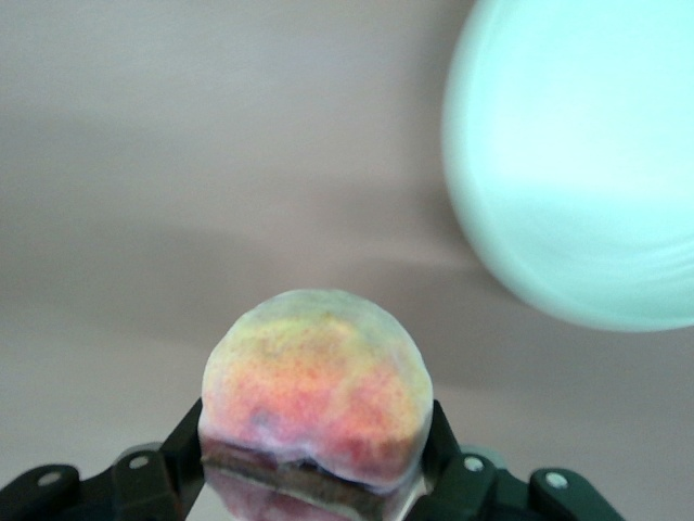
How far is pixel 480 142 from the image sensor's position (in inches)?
8.97

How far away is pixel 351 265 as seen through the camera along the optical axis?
26.3cm

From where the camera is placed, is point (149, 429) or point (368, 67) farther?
point (149, 429)

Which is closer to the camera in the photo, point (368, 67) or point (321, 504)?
point (321, 504)

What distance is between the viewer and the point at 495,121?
0.744 ft

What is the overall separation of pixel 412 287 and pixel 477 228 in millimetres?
55

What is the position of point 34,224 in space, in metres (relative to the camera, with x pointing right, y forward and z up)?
(-0.204, 0.268, 0.025)

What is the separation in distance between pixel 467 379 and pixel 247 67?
237 millimetres

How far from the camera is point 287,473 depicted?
11.2 centimetres

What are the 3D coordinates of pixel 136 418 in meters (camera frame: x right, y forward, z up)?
(-0.159, 0.310, -0.116)

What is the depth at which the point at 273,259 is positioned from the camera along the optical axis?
26.6 centimetres

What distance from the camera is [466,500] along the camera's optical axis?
9.4cm

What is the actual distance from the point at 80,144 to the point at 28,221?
0.215ft

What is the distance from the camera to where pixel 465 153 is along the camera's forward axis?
0.23m

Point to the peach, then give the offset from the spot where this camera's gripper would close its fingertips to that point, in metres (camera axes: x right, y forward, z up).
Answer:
(317, 381), offset (0.003, -0.057, 0.029)

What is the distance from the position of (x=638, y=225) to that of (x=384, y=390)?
21.5 centimetres

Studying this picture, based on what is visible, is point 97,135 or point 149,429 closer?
point 97,135

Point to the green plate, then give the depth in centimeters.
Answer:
(575,164), 23.4 centimeters

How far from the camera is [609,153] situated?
0.23 m
